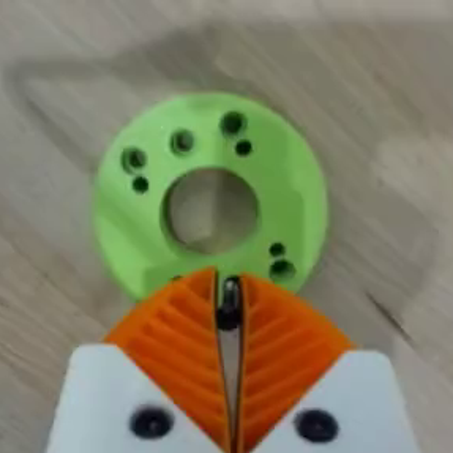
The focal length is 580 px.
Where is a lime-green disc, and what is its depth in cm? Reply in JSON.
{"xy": [202, 131], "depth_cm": 20.5}
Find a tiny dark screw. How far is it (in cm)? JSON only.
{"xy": [150, 419], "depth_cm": 14.6}
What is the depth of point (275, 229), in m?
0.216
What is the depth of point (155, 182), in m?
0.210
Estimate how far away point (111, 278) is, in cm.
24.2
